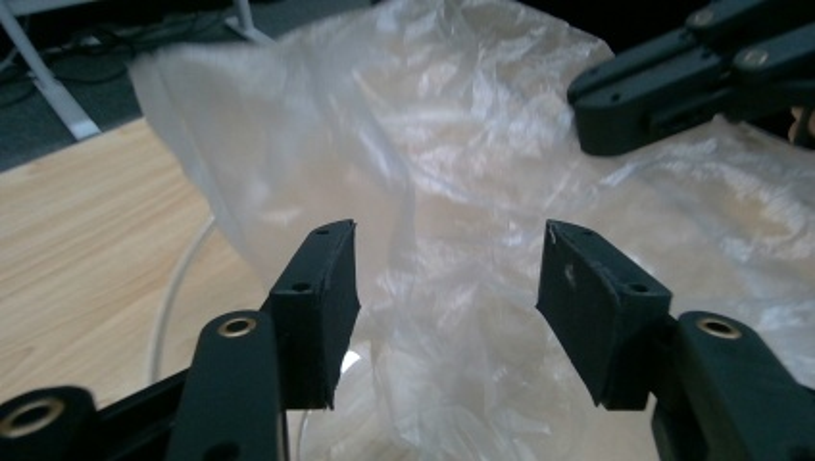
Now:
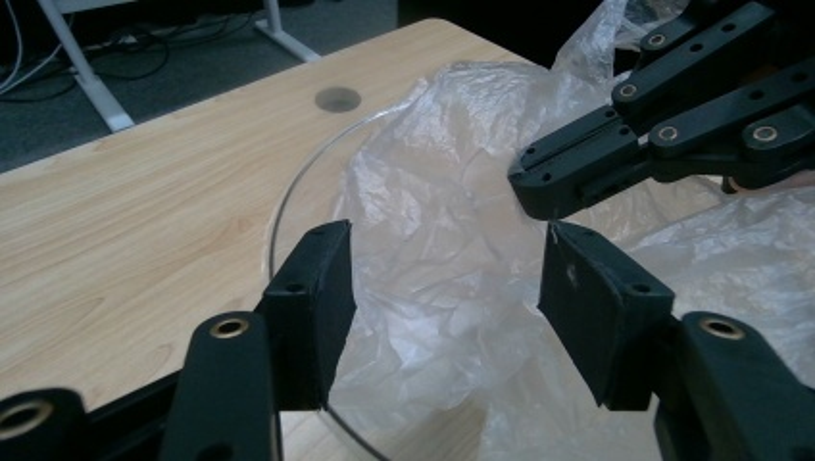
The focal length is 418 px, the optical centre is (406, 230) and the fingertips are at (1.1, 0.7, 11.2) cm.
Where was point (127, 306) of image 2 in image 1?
[62, 355]
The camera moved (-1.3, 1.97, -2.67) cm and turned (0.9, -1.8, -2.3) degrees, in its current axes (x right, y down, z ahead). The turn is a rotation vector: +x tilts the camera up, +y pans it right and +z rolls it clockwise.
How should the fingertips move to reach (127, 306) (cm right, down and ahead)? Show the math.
In image 1: (62, 355)
Lens distortion: small
Corrected for the turn = (62, 355) rotated by (-0.9, 1.8, 2.3) degrees = (77, 346)
Parallax in x = 77 - 127 = -50 px
Pixels from centre = 77 - 406 = -329 px
Depth = (focal length * move right - pixels from centre * move ahead) / parallax = (418 * (-1.3) - (-329) * (-2.67)) / (-50) = (-543.4 - 878.43) / (-50) = -1421.83 / (-50) = 28.4 cm
Right of the camera ≈ -19.1 cm
Down from the camera ≈ 5.3 cm
From the fingertips = (right, down, depth) - fingertips = (-19.1, 5.3, 28.4) - (1.1, 0.7, 11.2) = (-20.2, 4.6, 17.2) cm
Between the fingers? no
